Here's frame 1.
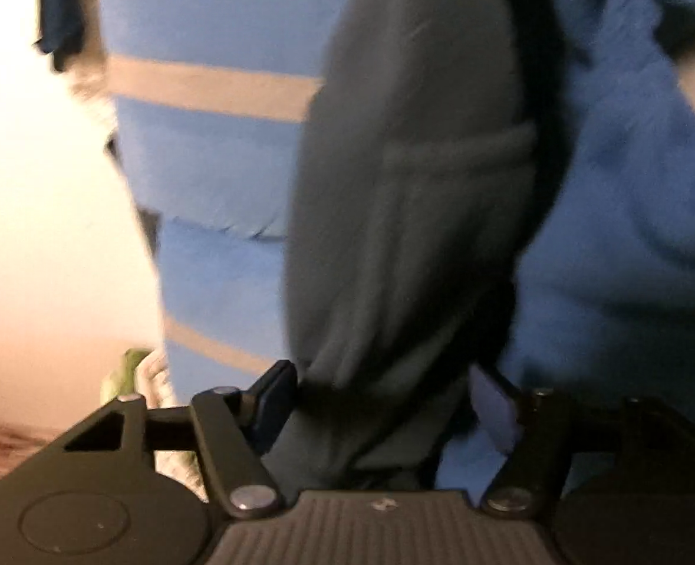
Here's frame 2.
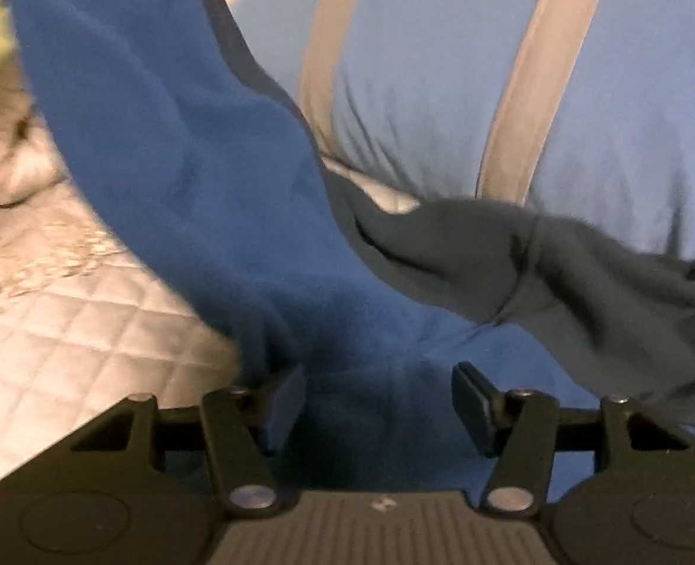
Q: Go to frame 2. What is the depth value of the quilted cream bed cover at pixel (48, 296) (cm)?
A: 28.4 cm.
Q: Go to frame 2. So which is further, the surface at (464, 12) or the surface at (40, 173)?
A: The surface at (40, 173).
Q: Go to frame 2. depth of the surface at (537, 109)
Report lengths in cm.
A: 25.4 cm.
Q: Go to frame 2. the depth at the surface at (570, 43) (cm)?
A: 23.0 cm.
